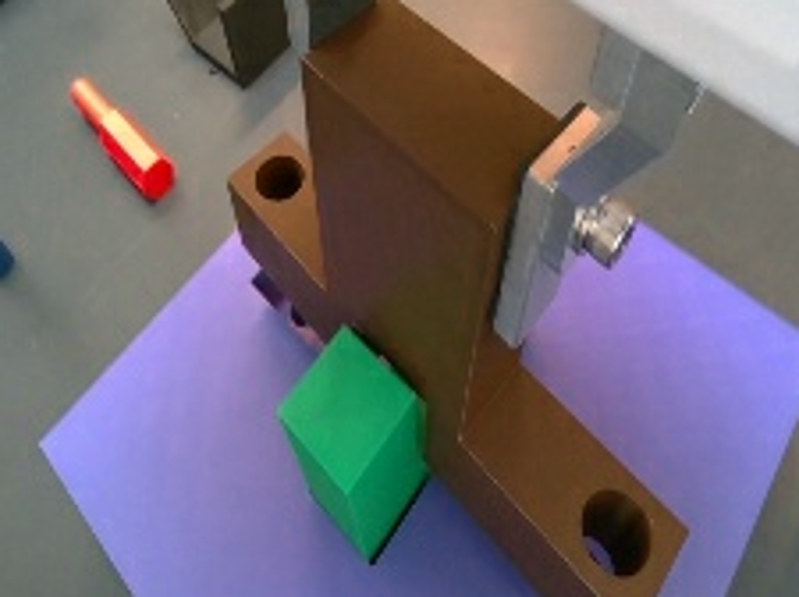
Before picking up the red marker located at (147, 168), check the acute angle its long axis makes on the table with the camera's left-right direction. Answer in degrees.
Approx. 39 degrees.
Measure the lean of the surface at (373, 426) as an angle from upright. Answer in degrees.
Approx. 90 degrees.
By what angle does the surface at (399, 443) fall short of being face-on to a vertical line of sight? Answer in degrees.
Approx. 90 degrees.
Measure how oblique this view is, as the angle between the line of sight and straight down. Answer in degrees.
Approx. 35 degrees.
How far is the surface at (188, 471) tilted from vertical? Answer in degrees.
Approx. 90 degrees.
